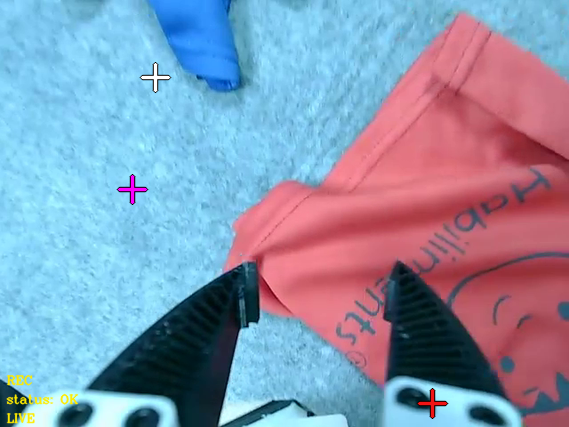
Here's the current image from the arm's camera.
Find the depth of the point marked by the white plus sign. Approx. 228 mm
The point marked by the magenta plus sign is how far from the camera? Approx. 233 mm
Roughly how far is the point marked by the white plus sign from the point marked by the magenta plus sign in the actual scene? Approx. 65 mm
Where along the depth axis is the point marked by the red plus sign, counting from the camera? Approx. 73 mm
